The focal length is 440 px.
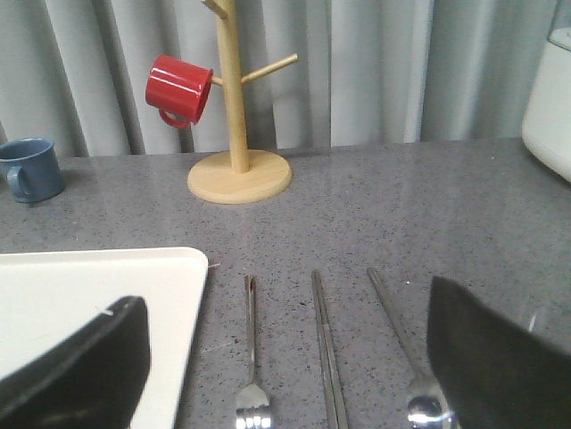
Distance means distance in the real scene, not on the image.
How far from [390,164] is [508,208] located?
17.6cm

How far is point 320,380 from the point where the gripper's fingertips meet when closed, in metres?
0.25

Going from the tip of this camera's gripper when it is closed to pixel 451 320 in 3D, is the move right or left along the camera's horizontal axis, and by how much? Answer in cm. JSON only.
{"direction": "right", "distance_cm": 3.6}

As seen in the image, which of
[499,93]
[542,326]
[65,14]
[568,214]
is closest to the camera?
[542,326]

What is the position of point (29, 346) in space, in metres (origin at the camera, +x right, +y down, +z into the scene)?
(-0.217, 0.122, 0.381)

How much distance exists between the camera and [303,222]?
53.0 centimetres

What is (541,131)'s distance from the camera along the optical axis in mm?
582

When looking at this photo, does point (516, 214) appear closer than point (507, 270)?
No

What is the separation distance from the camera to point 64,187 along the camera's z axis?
631 mm

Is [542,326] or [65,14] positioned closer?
[542,326]

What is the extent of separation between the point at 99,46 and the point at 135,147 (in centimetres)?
16.6

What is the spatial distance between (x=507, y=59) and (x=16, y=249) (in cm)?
72.5

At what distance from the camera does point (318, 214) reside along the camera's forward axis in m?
0.54

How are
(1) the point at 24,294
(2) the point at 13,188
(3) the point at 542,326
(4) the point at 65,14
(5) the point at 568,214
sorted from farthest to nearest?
(4) the point at 65,14
(2) the point at 13,188
(5) the point at 568,214
(1) the point at 24,294
(3) the point at 542,326

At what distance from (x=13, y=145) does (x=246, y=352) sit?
1.527ft

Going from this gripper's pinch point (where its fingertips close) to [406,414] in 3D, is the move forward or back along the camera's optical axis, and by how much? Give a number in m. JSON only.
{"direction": "forward", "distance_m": 0.199}

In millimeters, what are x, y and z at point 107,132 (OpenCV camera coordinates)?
(-282, -115, 711)

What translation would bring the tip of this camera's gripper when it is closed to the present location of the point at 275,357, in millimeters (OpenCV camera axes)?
(-9, 93, 246)

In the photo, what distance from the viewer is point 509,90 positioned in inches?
27.50

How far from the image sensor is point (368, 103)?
0.69m

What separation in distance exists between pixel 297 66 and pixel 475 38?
0.855ft

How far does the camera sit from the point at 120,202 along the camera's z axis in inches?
23.16

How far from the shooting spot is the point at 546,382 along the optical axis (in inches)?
2.79

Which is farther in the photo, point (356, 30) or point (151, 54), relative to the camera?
point (151, 54)

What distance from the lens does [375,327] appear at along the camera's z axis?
0.38 metres

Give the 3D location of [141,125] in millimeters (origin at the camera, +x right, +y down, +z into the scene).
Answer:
(-228, -127, 712)

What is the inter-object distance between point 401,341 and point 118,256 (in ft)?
0.99
